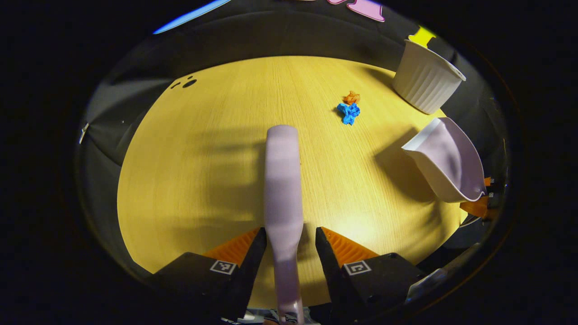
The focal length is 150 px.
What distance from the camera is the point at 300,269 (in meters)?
0.125

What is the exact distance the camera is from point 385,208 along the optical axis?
15.5 cm

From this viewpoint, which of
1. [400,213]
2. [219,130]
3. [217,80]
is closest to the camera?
[400,213]

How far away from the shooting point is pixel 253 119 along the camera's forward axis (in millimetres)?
218

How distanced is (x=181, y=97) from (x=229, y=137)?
0.257 m

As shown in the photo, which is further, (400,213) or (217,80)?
(217,80)

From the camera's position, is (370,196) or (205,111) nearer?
(370,196)

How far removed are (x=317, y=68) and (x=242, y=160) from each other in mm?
356

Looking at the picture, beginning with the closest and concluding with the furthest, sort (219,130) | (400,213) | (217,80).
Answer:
(400,213)
(219,130)
(217,80)

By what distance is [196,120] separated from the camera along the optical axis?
0.728ft

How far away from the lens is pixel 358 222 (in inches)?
5.90

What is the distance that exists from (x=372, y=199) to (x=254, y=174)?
0.157 meters

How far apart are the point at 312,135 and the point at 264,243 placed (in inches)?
6.72

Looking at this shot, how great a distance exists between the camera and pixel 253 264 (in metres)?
0.083

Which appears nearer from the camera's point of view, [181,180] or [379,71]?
[181,180]

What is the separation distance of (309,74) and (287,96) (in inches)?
5.22

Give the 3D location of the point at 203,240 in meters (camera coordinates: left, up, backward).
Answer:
(0.108, -0.107, -0.136)

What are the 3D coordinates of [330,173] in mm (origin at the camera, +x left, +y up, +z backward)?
(-52, -10, -178)

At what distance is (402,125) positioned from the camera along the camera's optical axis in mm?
222

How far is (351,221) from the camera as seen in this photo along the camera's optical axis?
0.151 m

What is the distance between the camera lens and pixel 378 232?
142 millimetres

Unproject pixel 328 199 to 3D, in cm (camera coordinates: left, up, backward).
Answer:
(-4.7, -4.5, -16.4)

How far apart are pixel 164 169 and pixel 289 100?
0.858 feet
